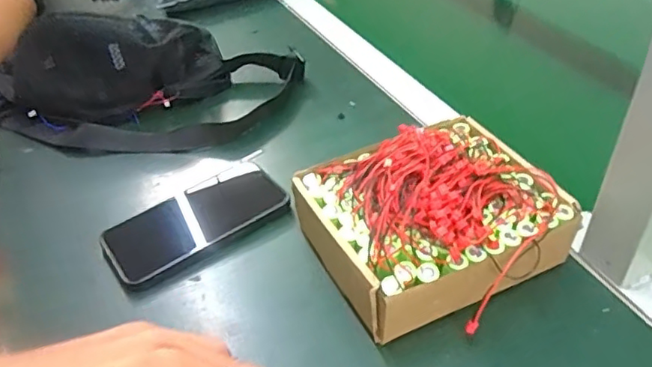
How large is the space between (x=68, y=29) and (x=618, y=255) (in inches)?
21.18

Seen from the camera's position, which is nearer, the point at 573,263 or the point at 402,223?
the point at 402,223

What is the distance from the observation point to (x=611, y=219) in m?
0.392

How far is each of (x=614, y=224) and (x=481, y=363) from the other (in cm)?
13.5

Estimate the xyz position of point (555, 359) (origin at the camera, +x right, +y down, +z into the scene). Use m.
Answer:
(0.145, 0.111, 0.361)

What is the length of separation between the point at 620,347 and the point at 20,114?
0.587m

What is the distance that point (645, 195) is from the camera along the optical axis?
1.182 ft

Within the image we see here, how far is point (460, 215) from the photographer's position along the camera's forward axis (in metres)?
0.367

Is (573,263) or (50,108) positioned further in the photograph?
(50,108)

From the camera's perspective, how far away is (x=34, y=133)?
1.924 feet

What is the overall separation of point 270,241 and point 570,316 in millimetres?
224

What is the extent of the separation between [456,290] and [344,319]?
0.082 meters

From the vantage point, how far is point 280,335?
0.400m

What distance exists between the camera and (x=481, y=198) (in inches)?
15.24

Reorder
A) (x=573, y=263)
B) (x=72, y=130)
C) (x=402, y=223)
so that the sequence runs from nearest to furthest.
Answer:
(x=402, y=223) < (x=573, y=263) < (x=72, y=130)

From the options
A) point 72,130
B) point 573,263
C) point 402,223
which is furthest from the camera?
point 72,130

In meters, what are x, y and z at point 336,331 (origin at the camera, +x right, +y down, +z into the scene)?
(0.007, 0.102, 0.394)

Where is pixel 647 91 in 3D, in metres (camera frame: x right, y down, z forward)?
(0.185, -0.053, 0.331)

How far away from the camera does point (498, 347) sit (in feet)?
1.207

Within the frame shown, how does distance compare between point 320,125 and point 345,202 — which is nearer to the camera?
point 345,202

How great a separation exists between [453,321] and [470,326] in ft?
0.052

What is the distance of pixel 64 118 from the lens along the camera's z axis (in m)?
0.584

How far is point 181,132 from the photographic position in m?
0.569
